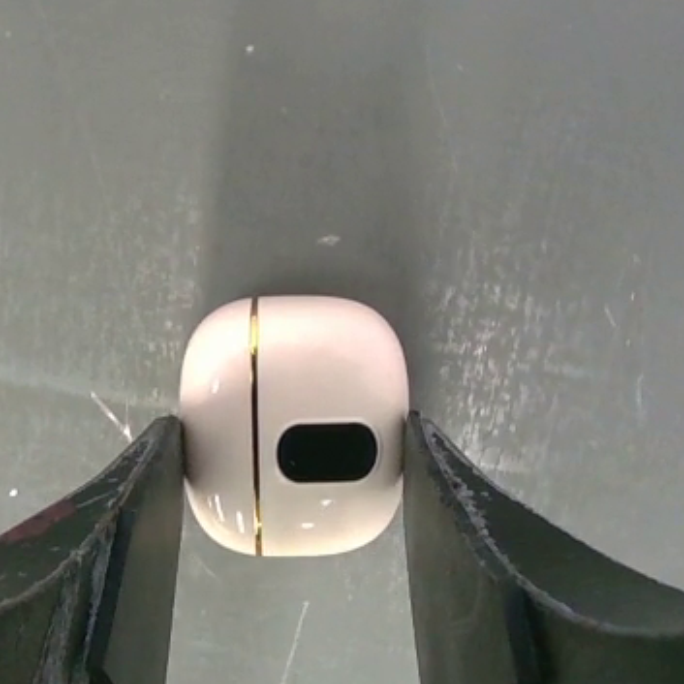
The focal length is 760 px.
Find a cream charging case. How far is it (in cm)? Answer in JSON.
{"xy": [293, 382], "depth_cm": 14.0}
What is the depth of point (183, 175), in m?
0.15
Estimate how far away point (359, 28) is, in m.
0.14
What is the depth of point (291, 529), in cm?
14.4
